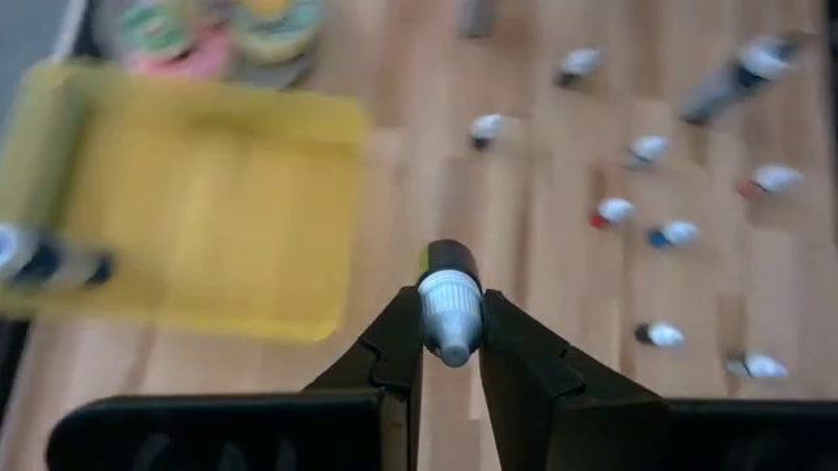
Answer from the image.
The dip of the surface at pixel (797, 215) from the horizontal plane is 0 degrees.
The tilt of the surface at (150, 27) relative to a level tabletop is 5 degrees.
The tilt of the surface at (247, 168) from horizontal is 0 degrees.
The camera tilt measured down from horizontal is 77 degrees.
